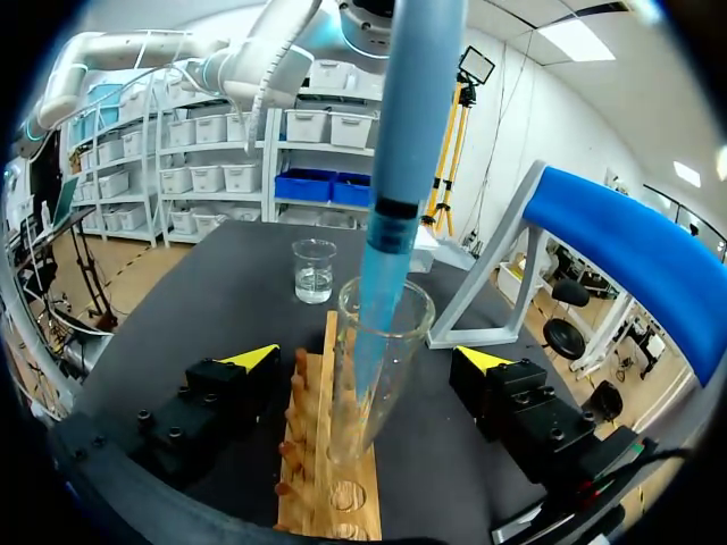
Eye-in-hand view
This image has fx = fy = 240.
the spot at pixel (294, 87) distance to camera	0.23 m
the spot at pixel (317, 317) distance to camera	0.34 m
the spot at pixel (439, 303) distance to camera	0.41 m
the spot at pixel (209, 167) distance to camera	1.49 m
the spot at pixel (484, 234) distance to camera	2.54 m
